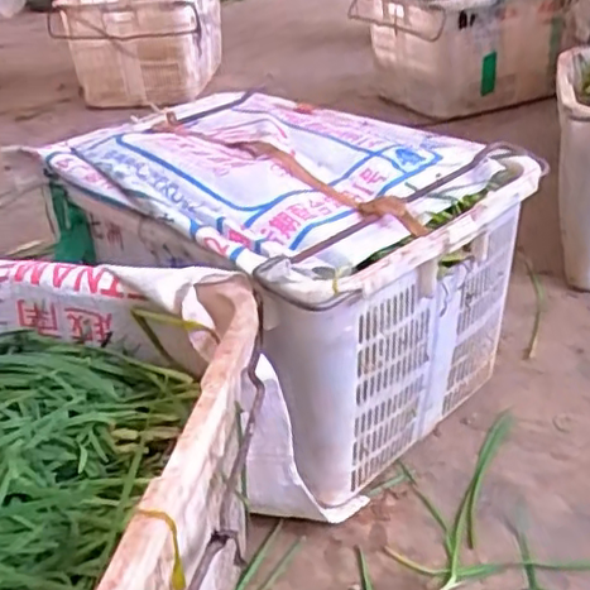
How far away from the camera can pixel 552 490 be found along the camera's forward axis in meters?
1.021

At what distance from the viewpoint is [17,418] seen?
738 millimetres

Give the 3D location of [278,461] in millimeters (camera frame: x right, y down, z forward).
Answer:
(-19, 192, 884)

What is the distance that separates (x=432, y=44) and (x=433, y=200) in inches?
70.20

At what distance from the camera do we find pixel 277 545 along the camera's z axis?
95.1cm

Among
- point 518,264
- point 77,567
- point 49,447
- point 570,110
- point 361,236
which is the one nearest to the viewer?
point 77,567

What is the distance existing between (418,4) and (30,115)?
1.422 meters

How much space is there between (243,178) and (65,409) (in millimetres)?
437

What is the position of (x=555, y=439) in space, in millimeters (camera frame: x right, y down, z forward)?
(381, 210, 1115)

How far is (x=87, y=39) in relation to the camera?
2.450 meters

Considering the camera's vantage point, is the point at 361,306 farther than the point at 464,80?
No

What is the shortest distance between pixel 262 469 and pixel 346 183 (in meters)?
0.408

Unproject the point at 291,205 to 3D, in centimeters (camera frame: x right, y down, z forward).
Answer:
(-0.5, -11.5, 96.5)

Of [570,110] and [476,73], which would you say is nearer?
[570,110]

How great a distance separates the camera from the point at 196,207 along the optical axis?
953mm

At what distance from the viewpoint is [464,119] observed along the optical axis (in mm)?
2721

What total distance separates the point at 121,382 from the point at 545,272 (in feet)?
3.367

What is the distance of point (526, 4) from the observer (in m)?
2.619

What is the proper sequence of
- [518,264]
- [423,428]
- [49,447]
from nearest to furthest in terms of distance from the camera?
[49,447] < [423,428] < [518,264]

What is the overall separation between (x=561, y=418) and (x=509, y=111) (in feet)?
6.000

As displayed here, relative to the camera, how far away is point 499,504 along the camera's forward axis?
1.000 m

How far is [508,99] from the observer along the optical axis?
2.738 meters

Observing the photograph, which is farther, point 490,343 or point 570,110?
point 570,110
